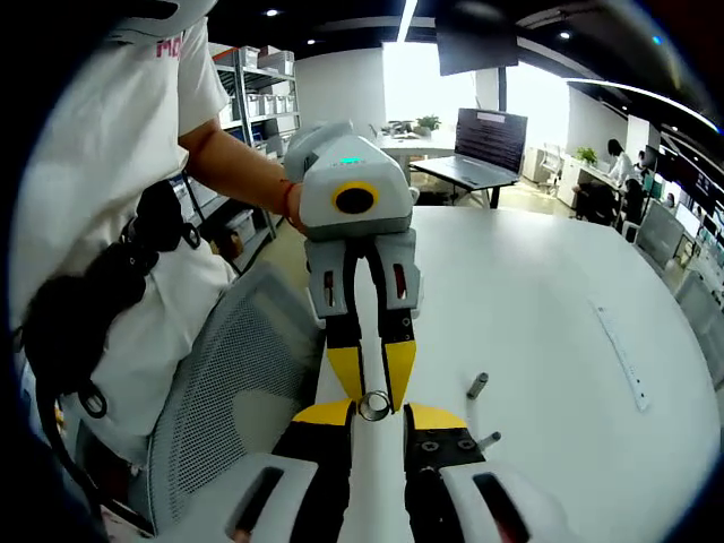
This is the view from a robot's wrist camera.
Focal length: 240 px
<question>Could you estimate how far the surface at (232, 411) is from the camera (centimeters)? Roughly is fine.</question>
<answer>Close to 22 cm.</answer>
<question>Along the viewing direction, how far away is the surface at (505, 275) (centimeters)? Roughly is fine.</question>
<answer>Looks like 46 cm.</answer>
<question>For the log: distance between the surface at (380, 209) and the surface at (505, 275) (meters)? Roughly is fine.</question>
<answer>It comes to 0.42 m.</answer>
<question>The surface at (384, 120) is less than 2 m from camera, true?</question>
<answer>No.</answer>
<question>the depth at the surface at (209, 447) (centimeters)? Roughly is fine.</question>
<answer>It's 17 cm away.</answer>
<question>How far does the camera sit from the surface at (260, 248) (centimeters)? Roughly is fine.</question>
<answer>Somewhere near 199 cm.</answer>
